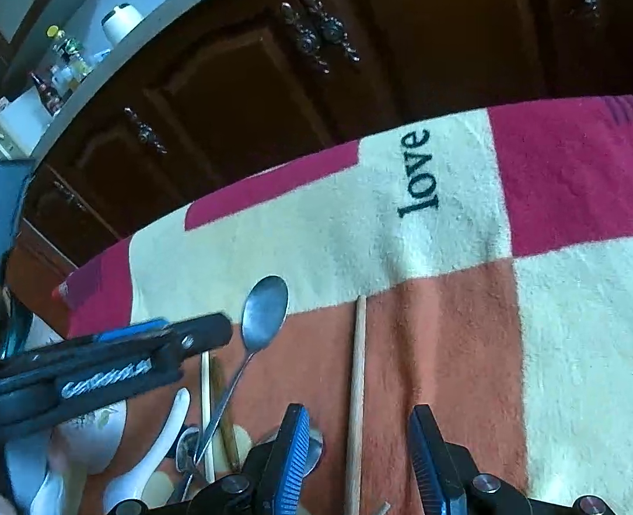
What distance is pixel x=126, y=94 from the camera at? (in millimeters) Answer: around 617 millimeters
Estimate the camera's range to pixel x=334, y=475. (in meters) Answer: around 0.148 meters
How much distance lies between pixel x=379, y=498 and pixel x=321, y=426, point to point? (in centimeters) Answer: around 5.0 centimeters
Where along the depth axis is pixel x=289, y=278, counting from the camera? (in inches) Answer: around 9.4 inches
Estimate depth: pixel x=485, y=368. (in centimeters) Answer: around 14.7 centimeters
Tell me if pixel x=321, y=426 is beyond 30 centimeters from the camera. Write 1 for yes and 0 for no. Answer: 0
